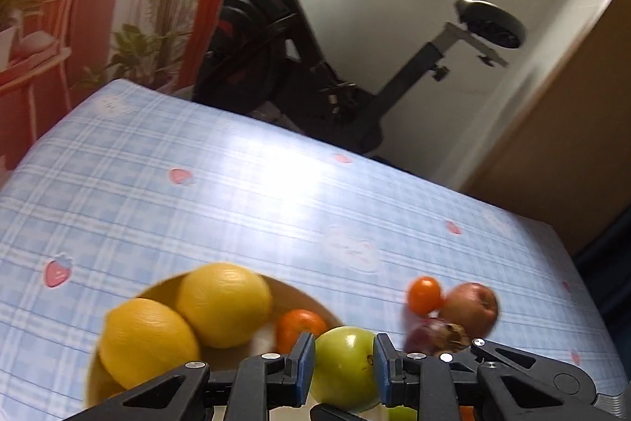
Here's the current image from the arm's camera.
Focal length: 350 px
Does the small orange fruit at (x=424, y=295) measure less than 0.8 inches in width? (yes/no) -> no
What depth direction, closer to the camera or farther from it, takes the cream plate at (x=303, y=295) to the green apple at (x=347, y=381)? -> closer
If the robot picked up the green apple at (x=347, y=381), which way would it have to carry it in the image to reach the cream plate at (x=303, y=295), down or up? -> up
Taking the red apple at (x=469, y=309) as the fixed target, in which direction, right or left, must the cream plate at (x=303, y=295) travel within the frame? -> right
With the red apple at (x=469, y=309) as the reference, is the green apple at (x=347, y=381) to its left or right in the image? -> left
With the cream plate at (x=303, y=295) as reference, answer right or left: where is the small orange fruit at (x=424, y=295) in the image? -> right
From the camera's point of view, does the small orange fruit at (x=424, y=295) need to move closer or farther to get to the green apple at (x=347, y=381)? -> closer
In the image, to move the green apple at (x=347, y=381) to the small orange fruit at (x=424, y=295), is the direction down or up? -> up
